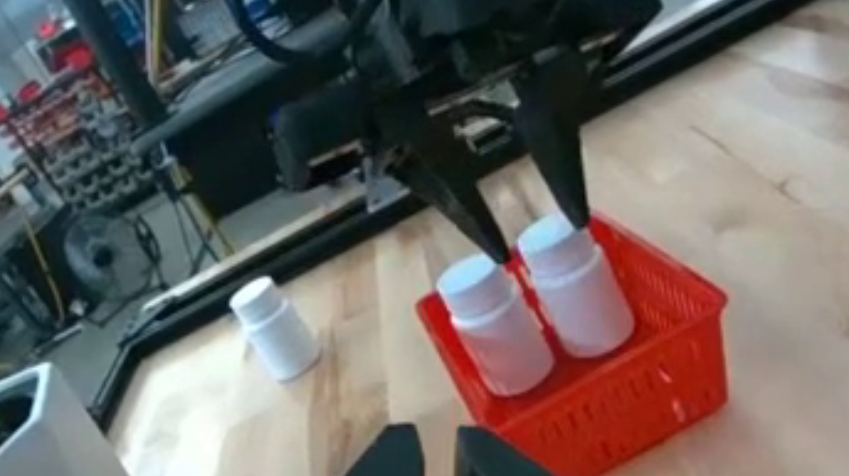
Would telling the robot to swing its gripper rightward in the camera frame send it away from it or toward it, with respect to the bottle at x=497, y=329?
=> Toward it
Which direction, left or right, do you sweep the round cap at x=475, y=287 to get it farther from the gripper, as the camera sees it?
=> Right
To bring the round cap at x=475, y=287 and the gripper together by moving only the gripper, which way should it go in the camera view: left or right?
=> Right
